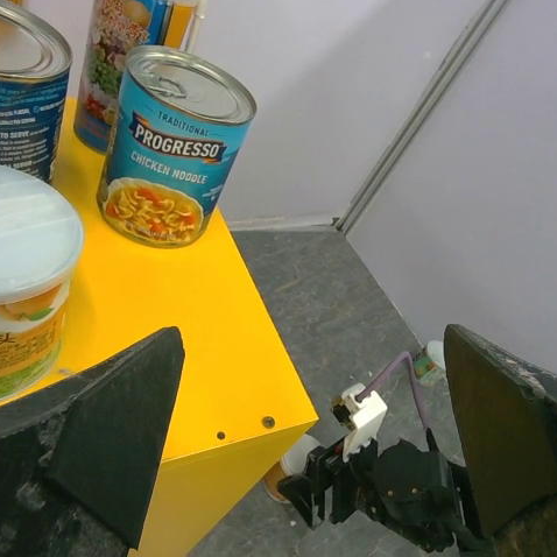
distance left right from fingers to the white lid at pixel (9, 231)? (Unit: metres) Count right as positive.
-0.121

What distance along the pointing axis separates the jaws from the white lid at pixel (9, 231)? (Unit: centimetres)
5.0

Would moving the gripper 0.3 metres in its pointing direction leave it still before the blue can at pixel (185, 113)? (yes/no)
No

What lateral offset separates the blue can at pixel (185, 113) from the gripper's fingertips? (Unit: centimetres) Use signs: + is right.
-7.3

